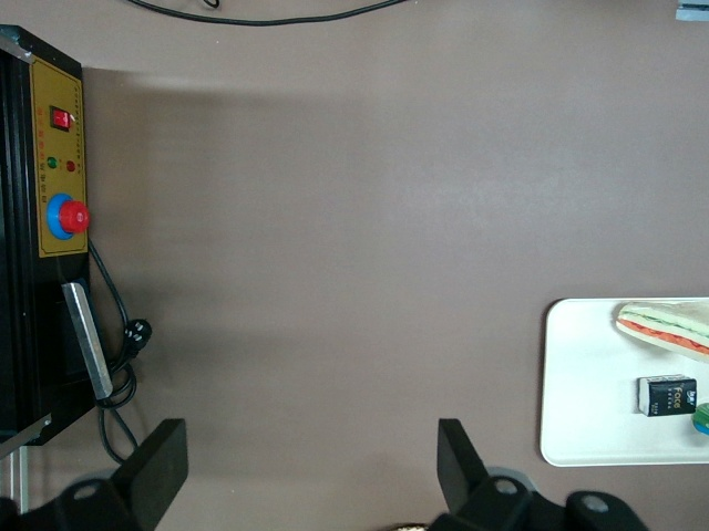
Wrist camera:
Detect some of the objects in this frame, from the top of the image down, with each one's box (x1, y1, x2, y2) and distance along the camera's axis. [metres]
black control box: [0, 25, 94, 445], 0.464 m
white tray: [541, 299, 709, 467], 0.618 m
sandwich: [616, 301, 709, 363], 0.519 m

